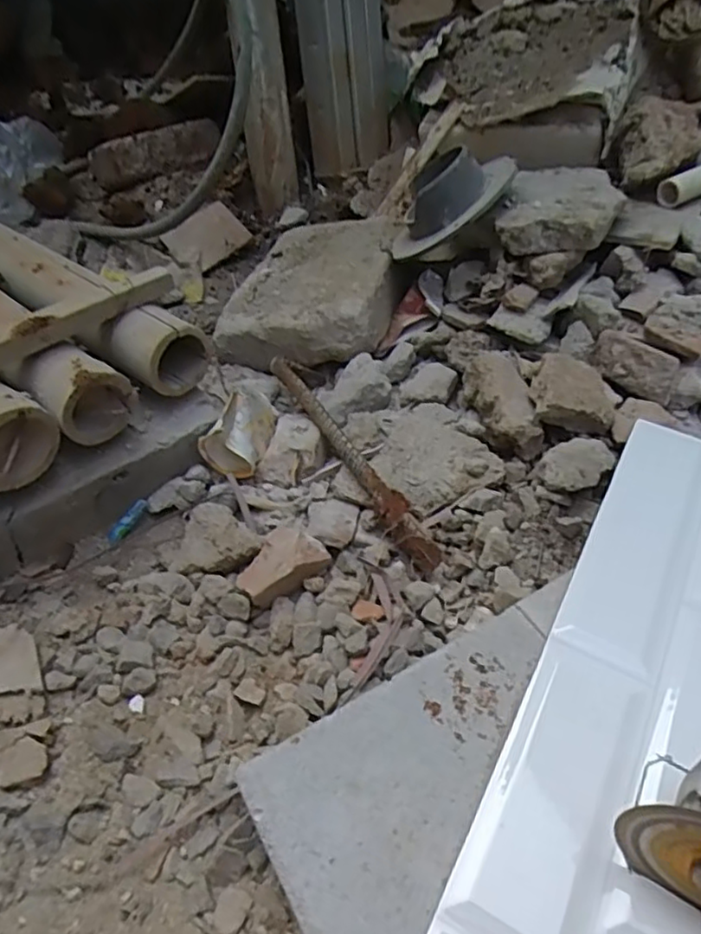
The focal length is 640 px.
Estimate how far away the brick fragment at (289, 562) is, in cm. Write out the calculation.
Edge pixels: (240, 590), (316, 539)
Actual size ≈ 8.2 cm
Apparent size = √((316 - 240)² + (590 - 539)²) = 92 px
Depth = focal length × actual size / apparent size = 640 × 8.2 / 92 = 57.0 cm
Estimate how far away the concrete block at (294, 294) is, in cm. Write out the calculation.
Edge pixels: (231, 295), (399, 295)
Actual size ≈ 21.9 cm
Apparent size = 399 - 231 = 168 px
Depth = focal length × actual size / apparent size = 640 × 21.9 / 168 = 83.4 cm
